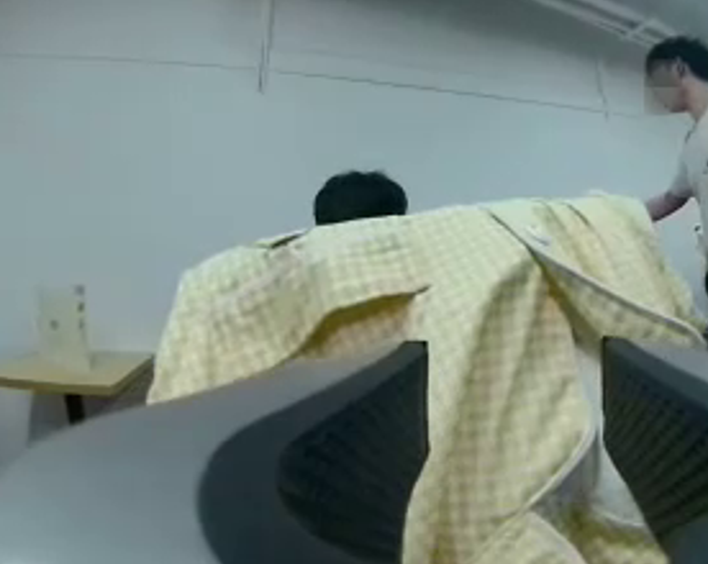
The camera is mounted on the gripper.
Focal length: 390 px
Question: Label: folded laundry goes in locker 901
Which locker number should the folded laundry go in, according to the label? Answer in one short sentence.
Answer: The folded laundry should go in locker 901.

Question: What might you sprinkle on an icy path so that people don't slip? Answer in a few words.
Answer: Salt or grit

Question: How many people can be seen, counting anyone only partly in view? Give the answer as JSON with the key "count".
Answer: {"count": 2}

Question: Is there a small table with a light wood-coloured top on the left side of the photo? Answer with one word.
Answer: Yes

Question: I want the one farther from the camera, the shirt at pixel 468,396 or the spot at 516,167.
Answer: The spot at 516,167.

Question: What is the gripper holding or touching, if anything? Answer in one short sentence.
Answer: The gripper is touching a yellow and white checked piece of clothing or fabric.

